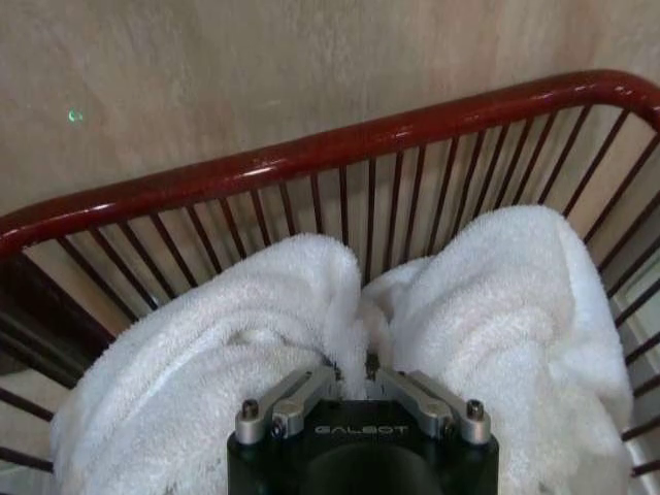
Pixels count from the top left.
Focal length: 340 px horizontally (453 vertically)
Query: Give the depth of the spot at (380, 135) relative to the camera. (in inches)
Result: 7.9 inches
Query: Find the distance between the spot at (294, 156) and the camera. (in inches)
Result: 7.7 inches
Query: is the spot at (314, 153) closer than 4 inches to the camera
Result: no
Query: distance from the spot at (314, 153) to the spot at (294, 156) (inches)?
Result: 0.5 inches
